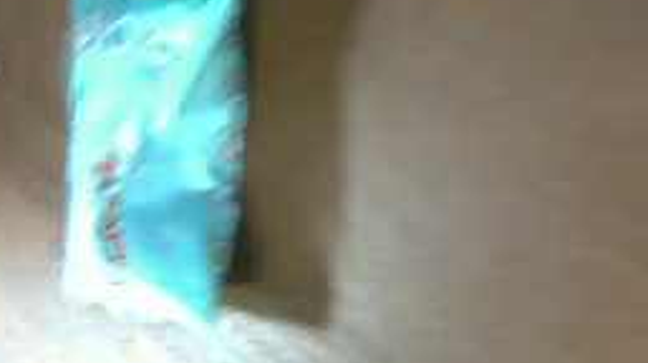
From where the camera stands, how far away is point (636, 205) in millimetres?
186

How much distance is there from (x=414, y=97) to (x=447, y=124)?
0.046 feet

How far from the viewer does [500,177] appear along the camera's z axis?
211 mm

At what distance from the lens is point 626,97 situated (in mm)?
188

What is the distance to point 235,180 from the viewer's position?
274mm

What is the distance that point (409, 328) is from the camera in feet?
0.758

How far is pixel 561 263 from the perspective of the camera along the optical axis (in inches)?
7.86

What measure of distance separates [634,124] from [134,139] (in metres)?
0.148

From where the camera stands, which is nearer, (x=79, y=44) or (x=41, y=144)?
(x=79, y=44)

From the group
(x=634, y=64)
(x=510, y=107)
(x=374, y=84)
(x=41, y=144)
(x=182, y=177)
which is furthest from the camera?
(x=41, y=144)

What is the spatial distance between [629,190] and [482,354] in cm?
6.0

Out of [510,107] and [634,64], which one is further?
[510,107]

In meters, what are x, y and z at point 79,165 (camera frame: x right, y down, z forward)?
(-0.074, -0.005, 0.267)

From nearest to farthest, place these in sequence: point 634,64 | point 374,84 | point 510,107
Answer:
1. point 634,64
2. point 510,107
3. point 374,84

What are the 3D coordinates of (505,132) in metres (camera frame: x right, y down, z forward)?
(0.048, -0.013, 0.210)

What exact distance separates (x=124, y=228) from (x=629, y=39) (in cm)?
15.8

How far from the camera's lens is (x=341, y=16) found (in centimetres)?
24.8

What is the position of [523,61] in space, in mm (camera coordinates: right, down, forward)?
(52, -31, 207)

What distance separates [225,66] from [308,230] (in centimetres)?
5.6

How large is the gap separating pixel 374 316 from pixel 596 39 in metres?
0.101

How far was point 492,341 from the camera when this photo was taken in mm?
213

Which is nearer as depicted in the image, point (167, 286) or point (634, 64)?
point (634, 64)

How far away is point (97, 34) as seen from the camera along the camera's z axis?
0.267 metres
